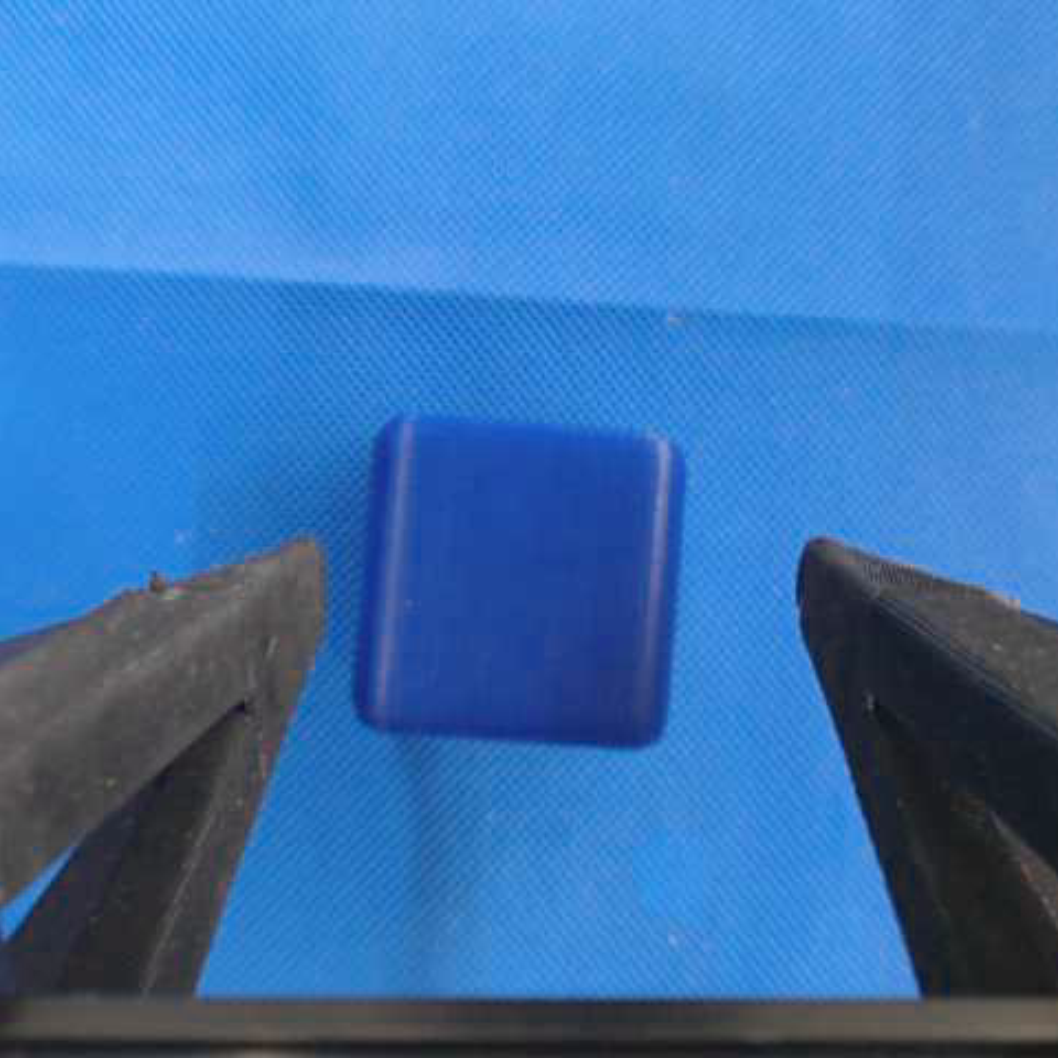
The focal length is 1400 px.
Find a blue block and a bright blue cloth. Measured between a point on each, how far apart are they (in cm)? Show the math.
Blue block: pixel (519, 576), depth: about 18.2 cm
Bright blue cloth: pixel (563, 177), depth: about 22.7 cm
Difference in the image plane: about 6.3 cm
Depth difference = 22.7 - 18.2 = 4.5 cm
Distance = sqrt(difference in the image plane^2 + depth difference^2) = sqrt(6.3^2 + 4.5^2) = 7.7 cm
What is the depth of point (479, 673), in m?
0.18
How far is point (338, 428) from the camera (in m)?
0.22
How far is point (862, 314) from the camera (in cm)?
23.0
